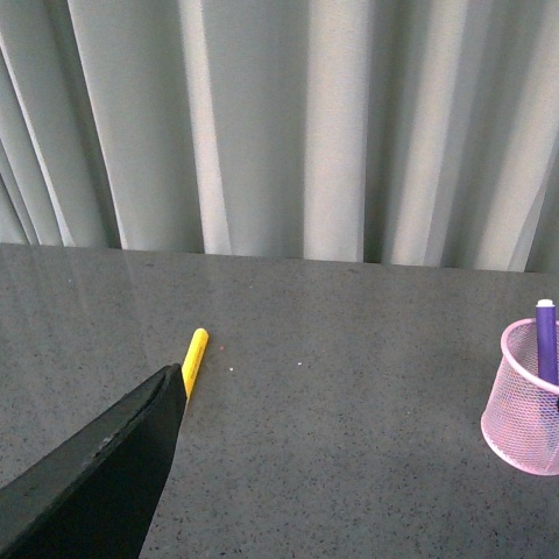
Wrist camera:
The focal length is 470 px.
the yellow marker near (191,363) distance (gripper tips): 379 mm
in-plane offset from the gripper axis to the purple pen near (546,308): 169 mm to the right; 130 mm down
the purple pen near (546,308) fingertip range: 316 mm
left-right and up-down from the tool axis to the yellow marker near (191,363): 138 mm to the left; 221 mm down
